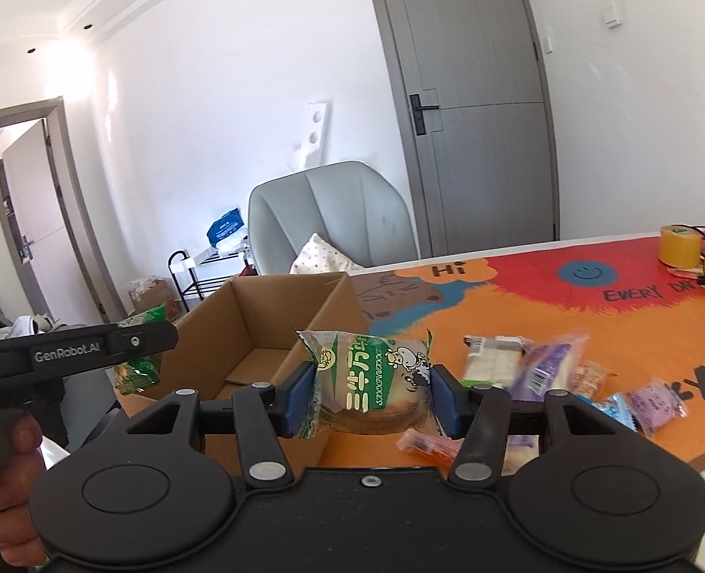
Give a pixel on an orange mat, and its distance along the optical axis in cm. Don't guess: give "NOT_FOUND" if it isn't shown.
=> (502,314), 39.4 centimetres
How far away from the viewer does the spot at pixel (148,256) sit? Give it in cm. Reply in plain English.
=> Roughly 239.7 centimetres.
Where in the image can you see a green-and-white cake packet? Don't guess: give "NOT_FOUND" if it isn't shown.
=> (373,380)
